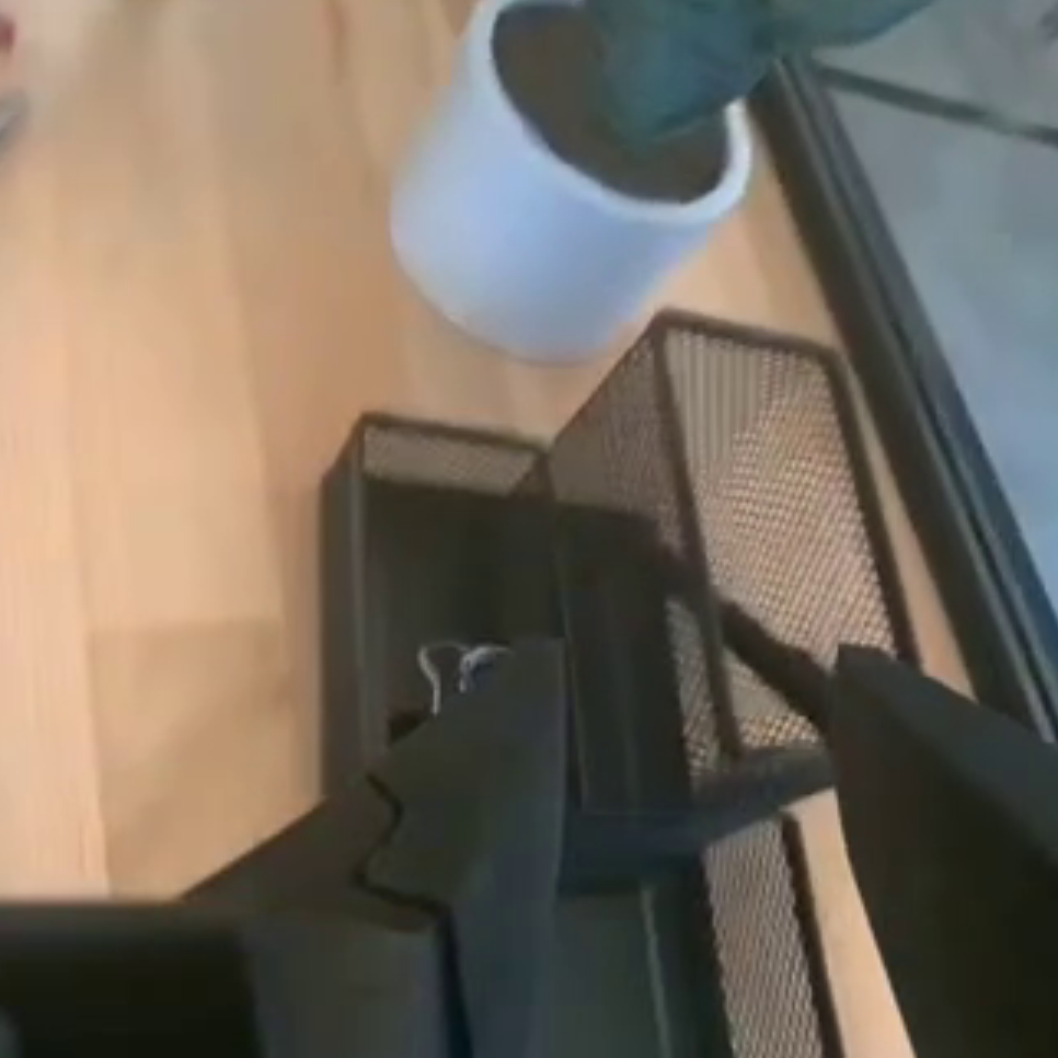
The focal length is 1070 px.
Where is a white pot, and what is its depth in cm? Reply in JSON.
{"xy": [540, 254], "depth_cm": 30.8}
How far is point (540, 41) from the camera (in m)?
0.31
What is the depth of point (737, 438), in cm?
28.3
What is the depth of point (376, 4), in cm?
38.6
